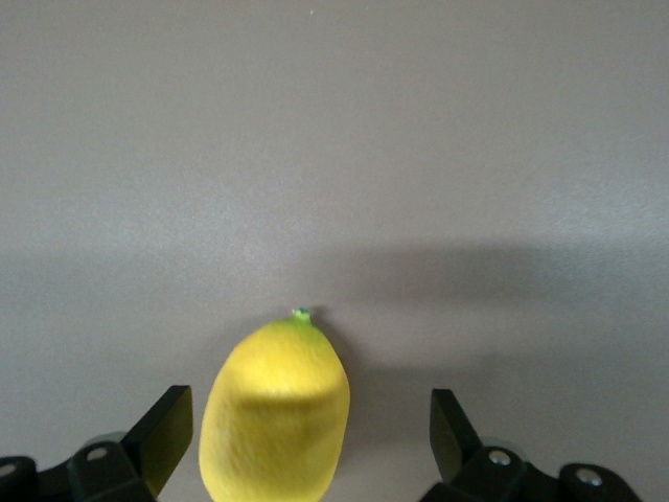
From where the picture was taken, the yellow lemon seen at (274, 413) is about 15.9 cm away.
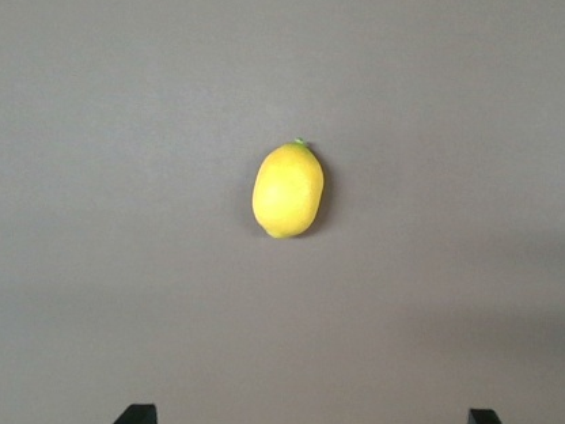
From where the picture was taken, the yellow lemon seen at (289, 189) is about 47.1 cm away.
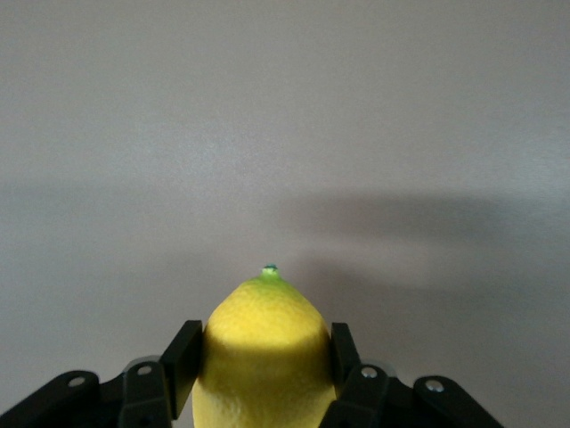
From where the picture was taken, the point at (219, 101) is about 24.9 cm away.
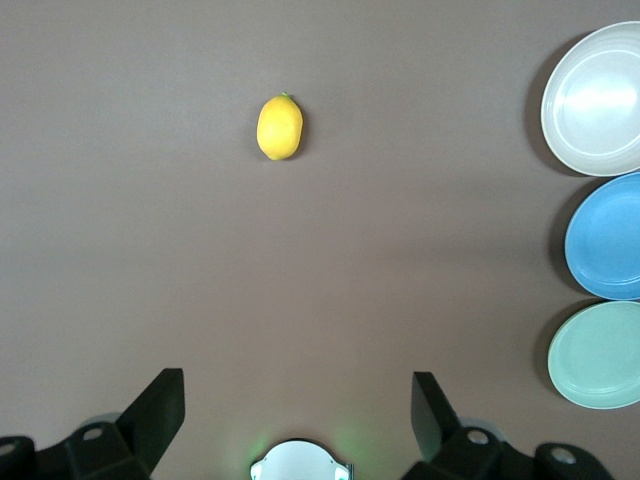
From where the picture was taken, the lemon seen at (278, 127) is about 52.7 cm away.
